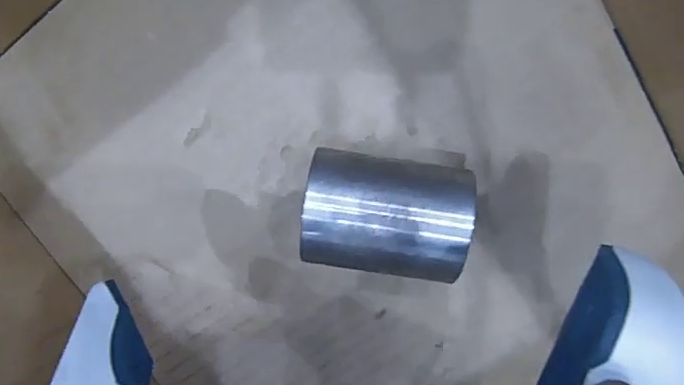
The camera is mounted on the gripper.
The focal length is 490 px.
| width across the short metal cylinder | 33 mm. |
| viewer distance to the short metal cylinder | 131 mm. |
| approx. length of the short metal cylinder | 47 mm. |
